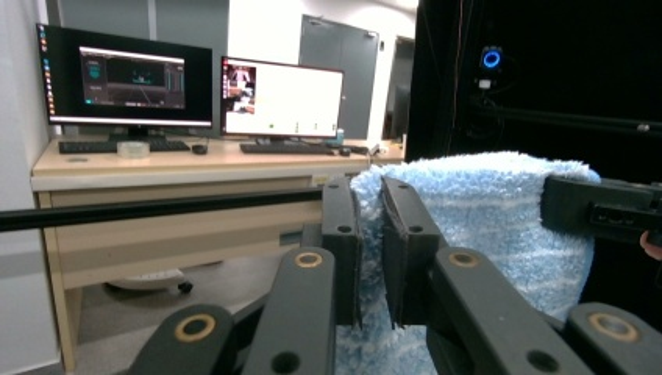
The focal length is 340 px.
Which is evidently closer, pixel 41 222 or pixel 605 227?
pixel 605 227

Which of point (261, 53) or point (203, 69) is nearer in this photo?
point (203, 69)

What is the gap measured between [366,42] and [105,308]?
185.18 inches

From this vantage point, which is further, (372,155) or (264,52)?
(264,52)

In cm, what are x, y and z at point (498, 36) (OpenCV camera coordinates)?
(64.4, -58.1, 129.5)

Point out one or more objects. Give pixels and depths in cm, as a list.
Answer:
- towel (483,211): 14.6 cm

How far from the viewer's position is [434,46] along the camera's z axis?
125.4 cm

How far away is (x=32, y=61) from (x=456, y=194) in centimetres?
148.4

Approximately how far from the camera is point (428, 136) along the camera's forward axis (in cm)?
140.0

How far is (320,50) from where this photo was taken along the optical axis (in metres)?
4.704

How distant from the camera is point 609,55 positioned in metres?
1.024

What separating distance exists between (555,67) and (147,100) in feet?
5.140

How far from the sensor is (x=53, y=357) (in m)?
1.122

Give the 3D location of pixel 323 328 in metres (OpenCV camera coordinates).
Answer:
(-0.001, 0.023, 0.054)

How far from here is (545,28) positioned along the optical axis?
45.65 inches

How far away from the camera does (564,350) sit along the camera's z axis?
0.155 ft

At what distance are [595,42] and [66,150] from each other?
1.766 meters

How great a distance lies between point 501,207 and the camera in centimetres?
15.1
